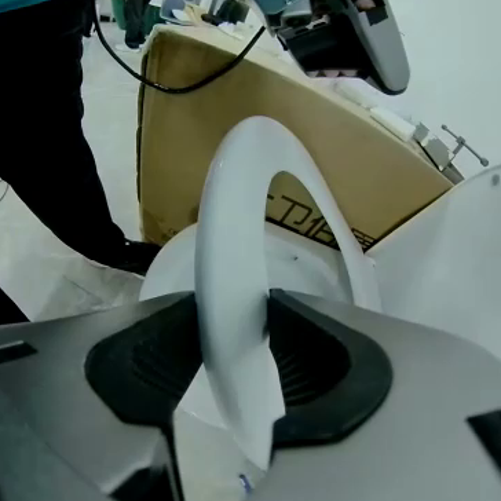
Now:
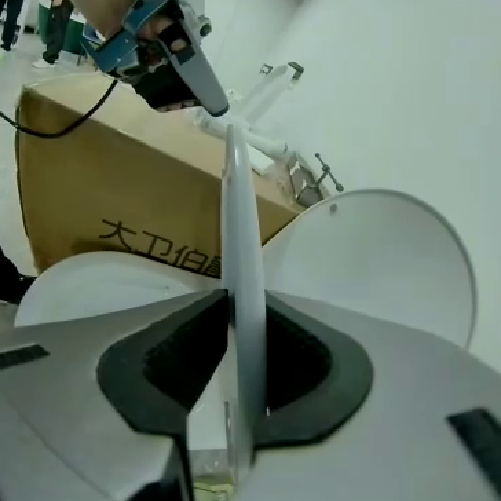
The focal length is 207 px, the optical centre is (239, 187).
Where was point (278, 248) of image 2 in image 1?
[431, 221]
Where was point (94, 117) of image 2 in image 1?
[252, 60]
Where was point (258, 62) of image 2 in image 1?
hidden
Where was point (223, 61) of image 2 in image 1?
hidden
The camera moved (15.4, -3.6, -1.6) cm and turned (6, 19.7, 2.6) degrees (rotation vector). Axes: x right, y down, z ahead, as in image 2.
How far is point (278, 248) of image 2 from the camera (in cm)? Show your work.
Match in image 1: (431, 221)
Lens distortion: too large to triangulate
Depth by eye ≈ 40.4 cm
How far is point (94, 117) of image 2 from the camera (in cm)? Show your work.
Match in image 1: (252, 60)
Lens distortion: too large to triangulate
Depth by eye ≈ 29.0 cm
